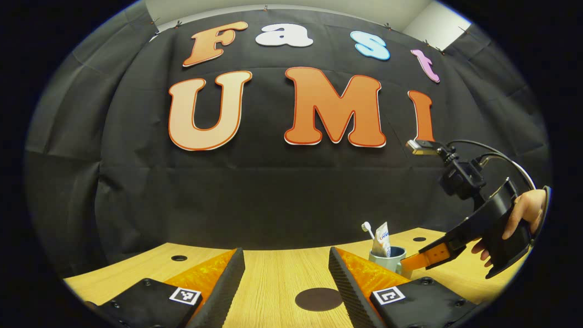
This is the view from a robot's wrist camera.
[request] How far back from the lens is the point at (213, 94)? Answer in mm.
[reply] Approx. 528mm.
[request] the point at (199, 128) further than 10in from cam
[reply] Yes.
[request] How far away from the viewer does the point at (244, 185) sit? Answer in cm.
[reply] Approx. 54.4cm.
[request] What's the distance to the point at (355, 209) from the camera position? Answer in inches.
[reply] Approx. 23.3in.
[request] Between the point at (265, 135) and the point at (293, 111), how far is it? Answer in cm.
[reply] Approx. 12.7cm.
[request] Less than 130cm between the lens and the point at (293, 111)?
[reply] Yes.
